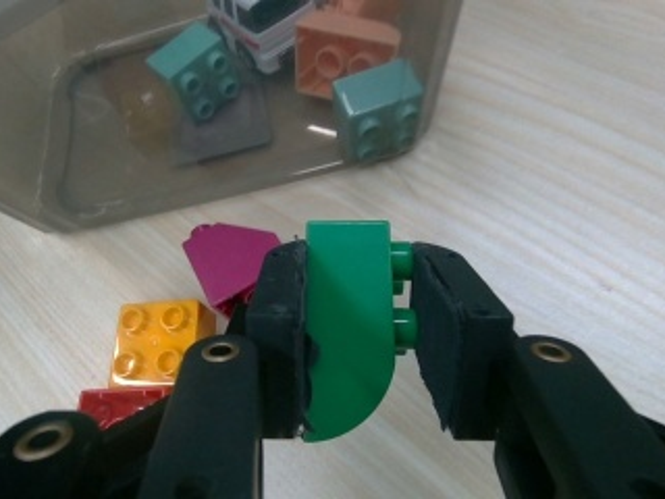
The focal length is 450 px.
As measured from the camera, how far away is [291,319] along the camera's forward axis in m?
0.07

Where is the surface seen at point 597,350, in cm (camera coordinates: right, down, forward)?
(9.4, 3.6, 16.1)

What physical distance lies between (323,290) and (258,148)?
0.12 m

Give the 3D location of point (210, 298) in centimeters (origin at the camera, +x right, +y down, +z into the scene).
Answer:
(-4.1, 1.7, 15.3)

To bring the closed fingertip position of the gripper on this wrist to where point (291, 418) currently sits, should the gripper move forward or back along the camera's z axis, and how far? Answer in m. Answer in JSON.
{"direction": "back", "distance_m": 0.035}

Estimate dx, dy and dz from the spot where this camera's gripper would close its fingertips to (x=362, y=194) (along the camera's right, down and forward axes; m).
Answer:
(0.007, -0.033, 0.087)

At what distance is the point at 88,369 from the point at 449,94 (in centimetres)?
20.2

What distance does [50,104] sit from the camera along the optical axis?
15.7cm

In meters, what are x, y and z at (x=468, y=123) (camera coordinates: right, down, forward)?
(0.063, -0.058, 0.209)

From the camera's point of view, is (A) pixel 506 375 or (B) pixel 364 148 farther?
(B) pixel 364 148

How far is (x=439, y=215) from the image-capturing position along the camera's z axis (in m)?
0.19

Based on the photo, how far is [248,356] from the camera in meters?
0.07

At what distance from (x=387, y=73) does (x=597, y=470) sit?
0.14 metres

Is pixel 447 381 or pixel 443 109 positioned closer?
pixel 447 381

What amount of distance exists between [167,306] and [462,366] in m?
0.12

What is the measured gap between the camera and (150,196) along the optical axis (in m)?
0.20

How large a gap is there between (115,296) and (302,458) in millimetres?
106

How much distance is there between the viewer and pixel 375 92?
0.532 ft

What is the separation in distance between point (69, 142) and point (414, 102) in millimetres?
134

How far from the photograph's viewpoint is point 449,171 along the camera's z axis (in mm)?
199

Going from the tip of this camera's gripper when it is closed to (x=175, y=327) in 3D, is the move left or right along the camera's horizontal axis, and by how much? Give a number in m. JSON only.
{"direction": "left", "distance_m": 0.062}

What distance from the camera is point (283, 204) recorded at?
0.20m

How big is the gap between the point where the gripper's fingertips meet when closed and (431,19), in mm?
87

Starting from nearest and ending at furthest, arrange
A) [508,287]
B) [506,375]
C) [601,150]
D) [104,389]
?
[506,375] < [104,389] < [508,287] < [601,150]

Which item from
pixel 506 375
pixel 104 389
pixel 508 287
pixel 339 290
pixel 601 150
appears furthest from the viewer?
pixel 601 150

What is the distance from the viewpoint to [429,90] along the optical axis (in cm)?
17.0

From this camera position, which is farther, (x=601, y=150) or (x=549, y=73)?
(x=549, y=73)
